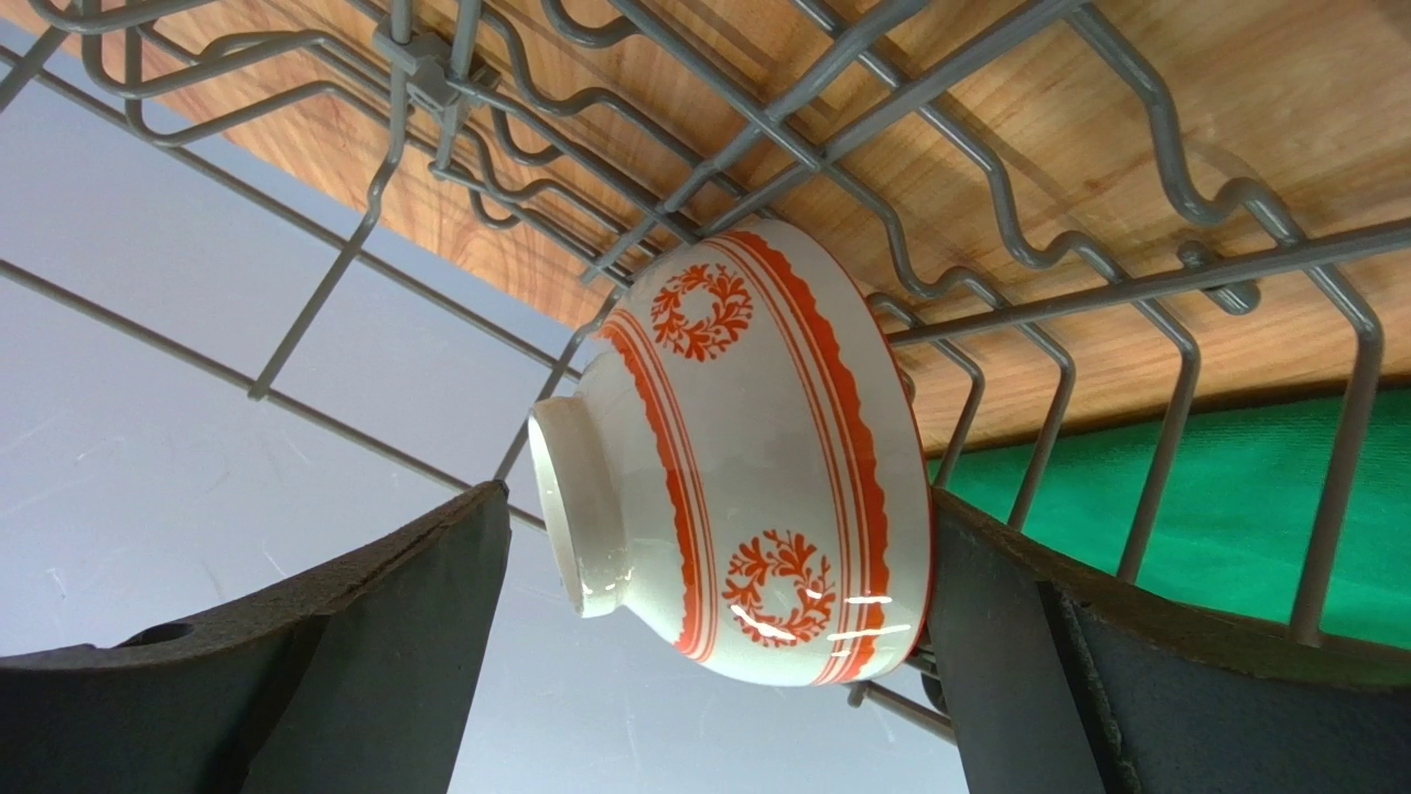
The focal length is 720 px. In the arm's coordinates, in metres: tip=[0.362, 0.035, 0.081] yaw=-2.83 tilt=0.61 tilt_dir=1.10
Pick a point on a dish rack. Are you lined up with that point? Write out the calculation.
Dish rack: at (433, 78)
Where the gripper would land, going straight down: (839, 243)
Error right in the picture ~ -0.101 m
Error up in the picture ~ 0.009 m
Picture right, in the arm's axes = (cos(yaw), sin(yaw)) = (cos(-2.83), sin(-2.83)) = (-0.952, -0.307)
Picture up, in the arm's axes = (-sin(yaw), cos(yaw)) = (0.307, -0.952)
Move = error right * picture right + error up * picture up = -0.101 * (-0.952, -0.307) + 0.009 * (0.307, -0.952) = (0.099, 0.022) m
New position = tip + move = (0.362, 0.035) + (0.099, 0.022) = (0.461, 0.057) m
Length of the move = sqrt(0.099**2 + 0.022**2) = 0.101 m
Lined up (within 0.02 m)? 0.101 >= 0.02, so no
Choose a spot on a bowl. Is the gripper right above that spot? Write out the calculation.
Bowl: at (728, 450)
Where the gripper would land, going straight down: (839, 243)
Error right in the picture ~ 0.001 m
Error up in the picture ~ 0.029 m, after correcting for the viewing angle (in raw pixels, the point is below the landing spot)
Picture right, in the arm's axes = (cos(yaw), sin(yaw)) = (cos(-2.83), sin(-2.83)) = (-0.952, -0.307)
Picture up, in the arm's axes = (-sin(yaw), cos(yaw)) = (0.307, -0.952)
Move = error right * picture right + error up * picture up = 0.001 * (-0.952, -0.307) + 0.029 * (0.307, -0.952) = (0.008, -0.028) m
New position = tip + move = (0.362, 0.035) + (0.008, -0.028) = (0.370, 0.007) m
Length of the move = sqrt(0.008**2 + (-0.028)**2) = 0.029 m
Lined up (within 0.02 m)? 0.029 >= 0.02, so no
